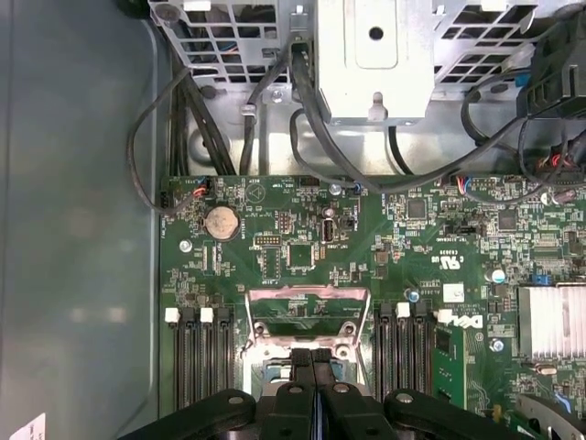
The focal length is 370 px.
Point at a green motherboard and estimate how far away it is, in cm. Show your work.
Location: (419, 283)
Opposite edges: (161, 293), (572, 303)
Size in the image = √((572 - 161)² + (303 - 293)²) = 411 px
Physical size ≈ 25.2 cm
Depth = focal length · physical size / size in the image = 370 · 25.2 / 411 = 22.7 cm
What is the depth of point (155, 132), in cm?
22.4
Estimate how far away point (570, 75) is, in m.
0.158
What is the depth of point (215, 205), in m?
0.225
